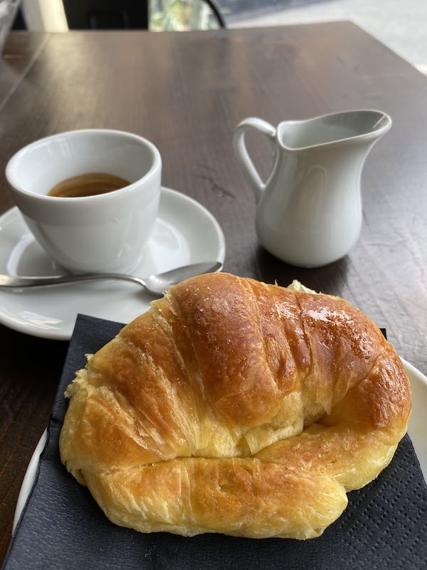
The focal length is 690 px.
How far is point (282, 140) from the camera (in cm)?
33.3
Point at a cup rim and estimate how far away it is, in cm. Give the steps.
Location: (82, 199)
Opposite edges: (6, 177), (160, 157)
Span in pixels = √((160 - 6)² + (177 - 157)²) = 155 px
Real span ≈ 7.0 cm
Depth = focal length × real span / span in pixels = 690 × 7.0 / 155 = 31.2 cm
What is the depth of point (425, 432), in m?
0.259
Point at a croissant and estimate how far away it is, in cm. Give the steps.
Location: (236, 410)
Opposite edges: (60, 442), (407, 382)
Span in pixels = √((407 - 60)² + (442 - 382)²) = 352 px
Real span ≈ 12.4 cm
Depth = focal length × real span / span in pixels = 690 × 12.4 / 352 = 24.3 cm
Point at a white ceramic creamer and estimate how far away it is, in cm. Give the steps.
Location: (312, 183)
Opposite edges: (289, 263), (334, 113)
Span in pixels = √((334 - 289)² + (263 - 113)²) = 157 px
Real span ≈ 7.4 cm
Depth = focal length × real span / span in pixels = 690 × 7.4 / 157 = 32.5 cm
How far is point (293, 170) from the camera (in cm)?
32.1
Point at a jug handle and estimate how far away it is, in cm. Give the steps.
Location: (245, 153)
Opposite edges: (250, 117), (257, 201)
Span in pixels = √((257 - 250)² + (201 - 117)²) = 84 px
Real span ≈ 4.3 cm
Depth = focal length × real span / span in pixels = 690 × 4.3 / 84 = 35.3 cm
